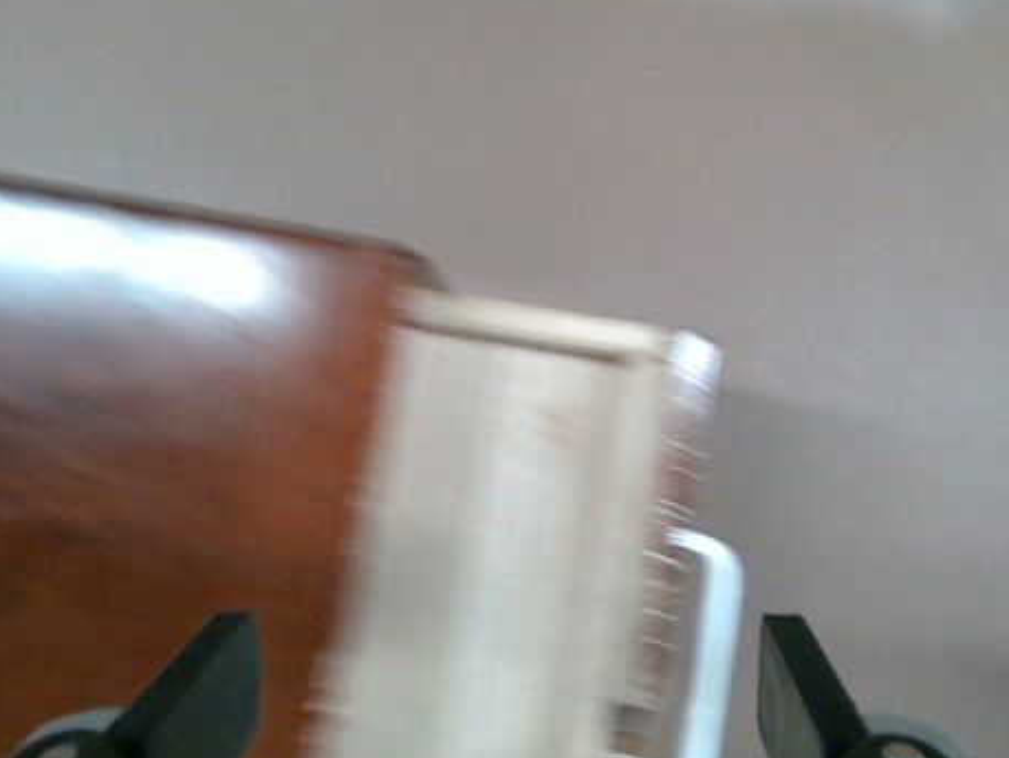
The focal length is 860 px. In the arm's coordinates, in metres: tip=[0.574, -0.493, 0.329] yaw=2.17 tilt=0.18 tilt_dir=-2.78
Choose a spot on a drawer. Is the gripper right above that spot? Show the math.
Drawer: pixel (514, 549)
Where the gripper would land: (520, 521)
Gap right in the image ≈ -0.003 m
Gap up in the image ≈ -0.012 m
Image right, in the arm's axes = (cos(yaw), sin(yaw)) = (cos(2.17), sin(2.17)) = (-0.564, 0.826)
Image up, in the arm's axes = (-sin(yaw), cos(yaw)) = (-0.826, -0.564)
Move = gap right × image right + gap up × image up = -0.003 × (-0.564, 0.826) + (-0.012) × (-0.826, -0.564) = (0.012, 0.004) m
Goal = tip + move = (0.574, -0.493) + (0.012, 0.004) = (0.586, -0.489) m
Distance to move = √(0.012² + 0.004²) = 0.013 m
Lined up (within 0.02 m)? 0.013 < 0.02, so yes
